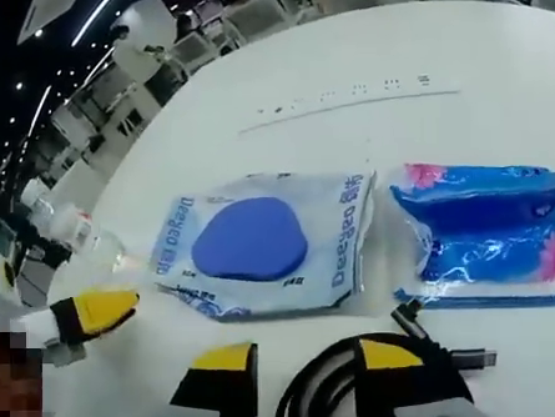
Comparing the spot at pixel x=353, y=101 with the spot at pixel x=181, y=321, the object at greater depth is the spot at pixel x=353, y=101.
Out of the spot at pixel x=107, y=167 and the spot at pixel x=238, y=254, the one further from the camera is the spot at pixel x=107, y=167.
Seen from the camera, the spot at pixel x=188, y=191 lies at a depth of 13 in.
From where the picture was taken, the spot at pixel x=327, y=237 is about 7 in away.
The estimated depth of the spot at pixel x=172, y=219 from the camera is 10 in.
